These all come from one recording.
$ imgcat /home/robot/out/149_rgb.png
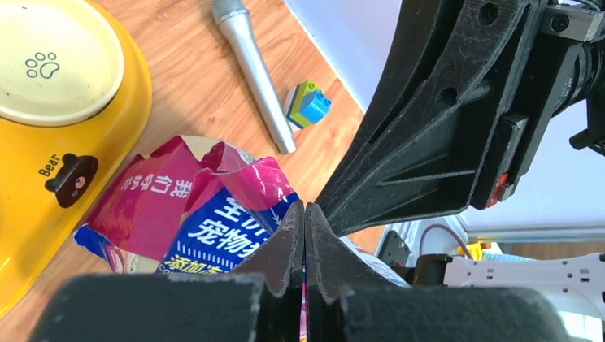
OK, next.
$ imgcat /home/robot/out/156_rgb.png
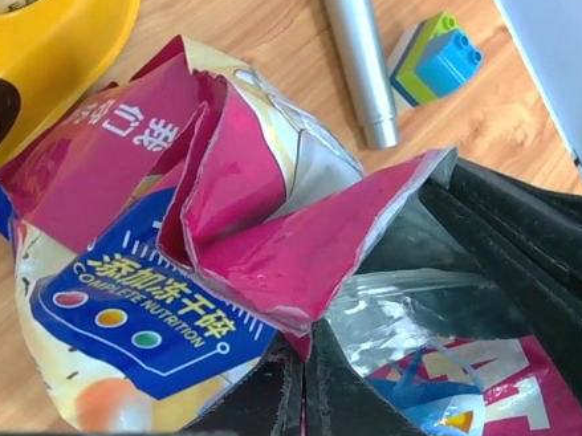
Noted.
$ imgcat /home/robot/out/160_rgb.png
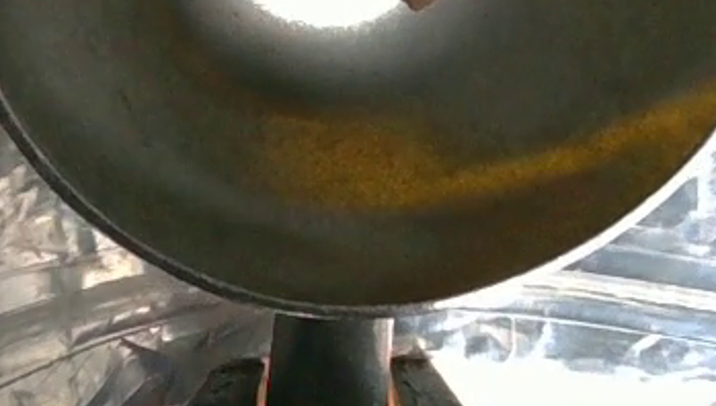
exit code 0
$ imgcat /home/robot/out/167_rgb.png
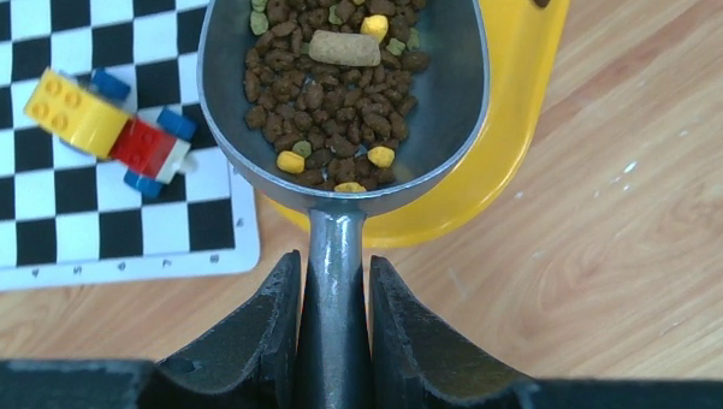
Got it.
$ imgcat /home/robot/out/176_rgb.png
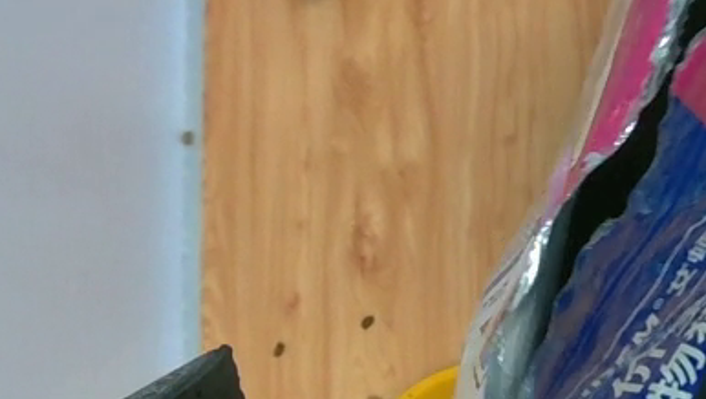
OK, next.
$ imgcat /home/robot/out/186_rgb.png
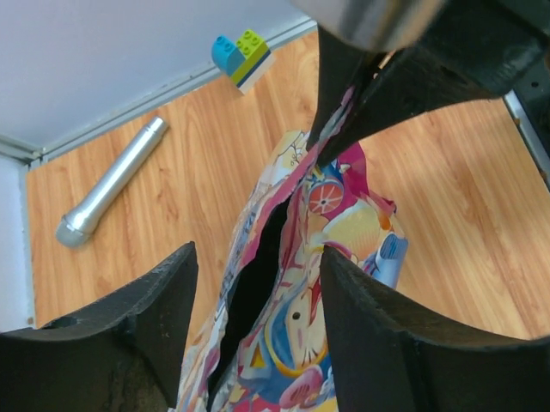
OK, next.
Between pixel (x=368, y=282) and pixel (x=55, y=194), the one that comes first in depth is pixel (x=368, y=282).
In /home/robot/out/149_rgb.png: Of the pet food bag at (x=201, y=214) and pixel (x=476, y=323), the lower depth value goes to pixel (x=476, y=323).
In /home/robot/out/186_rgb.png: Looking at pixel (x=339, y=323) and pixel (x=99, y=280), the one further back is pixel (x=99, y=280).
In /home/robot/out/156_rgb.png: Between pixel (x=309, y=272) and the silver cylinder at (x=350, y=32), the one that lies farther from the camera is the silver cylinder at (x=350, y=32).
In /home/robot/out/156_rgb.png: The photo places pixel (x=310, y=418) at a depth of 8 centimetres.
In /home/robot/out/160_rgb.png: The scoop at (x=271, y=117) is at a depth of 13 centimetres.
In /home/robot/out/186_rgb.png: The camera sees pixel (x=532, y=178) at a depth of 38 centimetres.
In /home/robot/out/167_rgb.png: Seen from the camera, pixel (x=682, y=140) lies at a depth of 33 centimetres.
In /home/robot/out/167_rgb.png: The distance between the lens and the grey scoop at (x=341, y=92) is 17 centimetres.
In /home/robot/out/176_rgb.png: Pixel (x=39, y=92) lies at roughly 58 centimetres from the camera.
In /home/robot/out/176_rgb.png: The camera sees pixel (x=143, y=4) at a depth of 66 centimetres.
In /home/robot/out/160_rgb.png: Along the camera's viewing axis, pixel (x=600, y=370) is 23 centimetres out.
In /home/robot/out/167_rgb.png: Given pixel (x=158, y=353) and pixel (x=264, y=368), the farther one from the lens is pixel (x=158, y=353).
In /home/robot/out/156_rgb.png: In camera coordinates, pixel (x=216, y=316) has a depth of 22 centimetres.
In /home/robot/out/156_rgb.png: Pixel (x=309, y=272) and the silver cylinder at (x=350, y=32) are 36 centimetres apart.
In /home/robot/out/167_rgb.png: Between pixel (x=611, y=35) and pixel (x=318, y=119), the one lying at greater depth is pixel (x=611, y=35).
